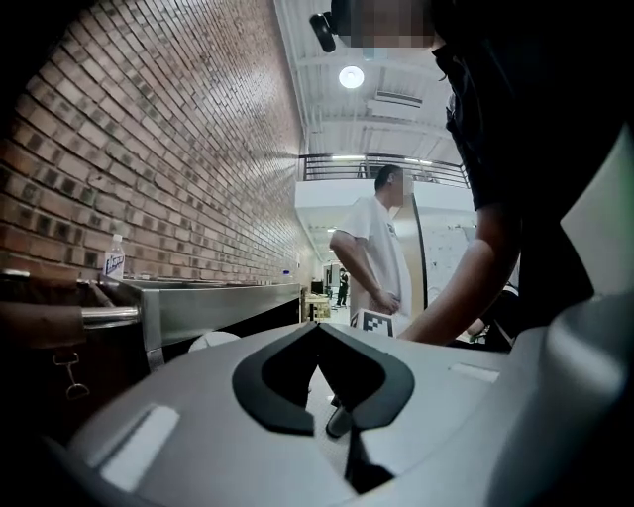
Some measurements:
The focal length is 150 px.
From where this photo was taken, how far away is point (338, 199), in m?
2.779
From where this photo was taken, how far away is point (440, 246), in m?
1.966
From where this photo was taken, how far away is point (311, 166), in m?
3.135
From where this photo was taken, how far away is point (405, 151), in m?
3.793
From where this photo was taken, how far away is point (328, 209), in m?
2.924
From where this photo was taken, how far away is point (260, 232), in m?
1.440
